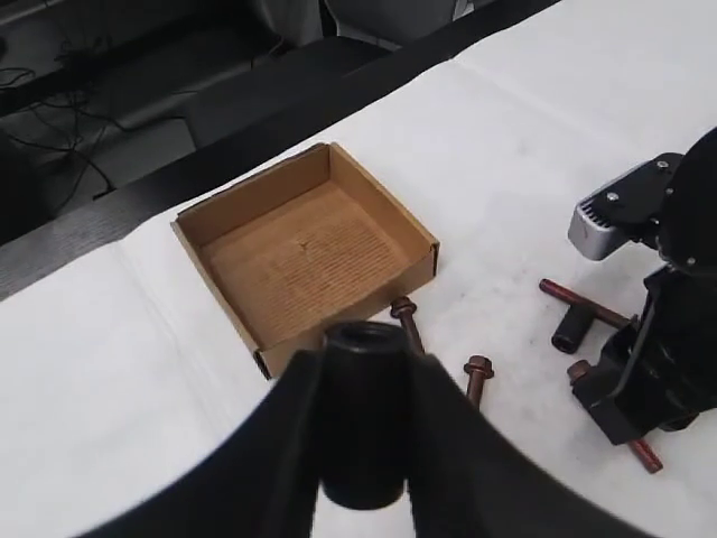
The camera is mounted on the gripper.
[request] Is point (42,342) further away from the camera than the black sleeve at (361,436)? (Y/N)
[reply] Y
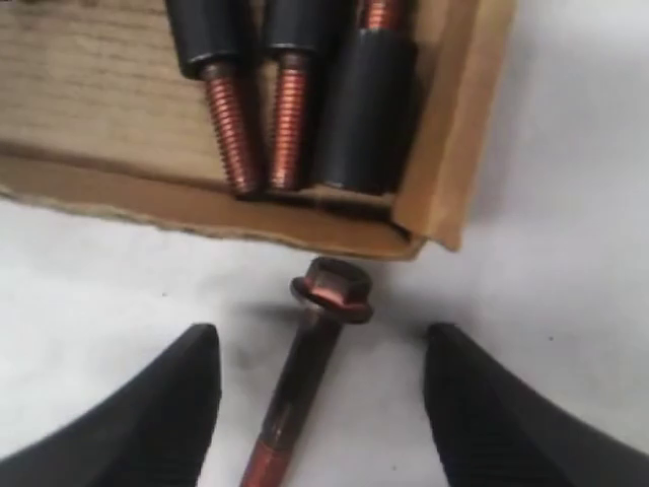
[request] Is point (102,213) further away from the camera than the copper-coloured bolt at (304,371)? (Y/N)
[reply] N
